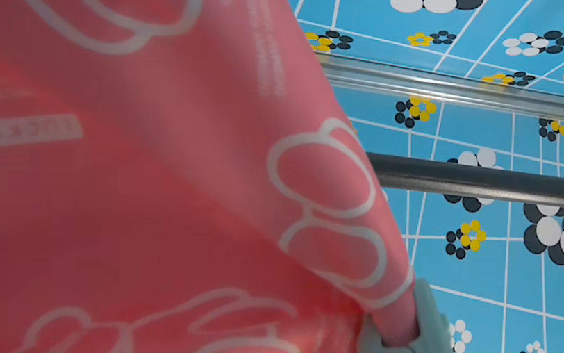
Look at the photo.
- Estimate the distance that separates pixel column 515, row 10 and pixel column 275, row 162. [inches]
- 22.1 in.
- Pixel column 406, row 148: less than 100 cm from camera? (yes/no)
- Yes.
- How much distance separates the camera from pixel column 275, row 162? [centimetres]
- 10.0 cm.
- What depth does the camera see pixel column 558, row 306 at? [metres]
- 0.682 m.
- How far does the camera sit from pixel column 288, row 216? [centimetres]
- 10.0 cm.
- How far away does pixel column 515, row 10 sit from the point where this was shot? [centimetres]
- 53.4 cm.
